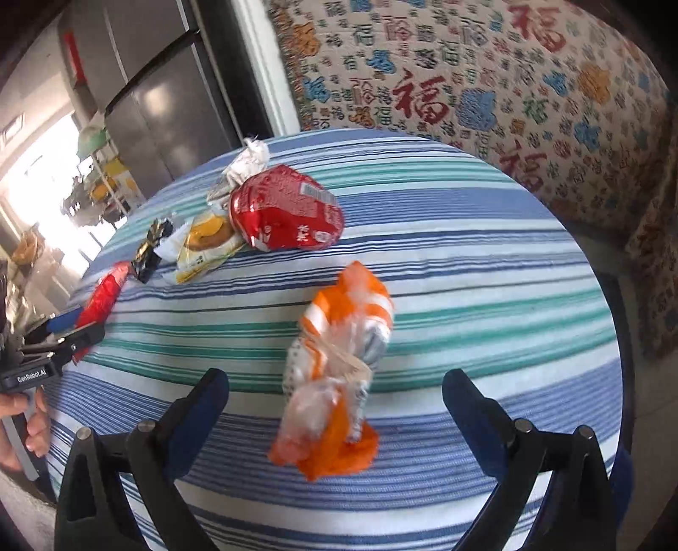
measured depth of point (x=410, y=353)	131 millimeters
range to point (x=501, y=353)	120 millimeters
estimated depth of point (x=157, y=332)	165 millimeters
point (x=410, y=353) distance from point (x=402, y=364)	8 millimeters
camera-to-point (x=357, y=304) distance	113 millimeters
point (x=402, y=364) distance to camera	128 millimeters
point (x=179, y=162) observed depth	717 millimeters
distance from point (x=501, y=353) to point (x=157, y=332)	232 millimeters
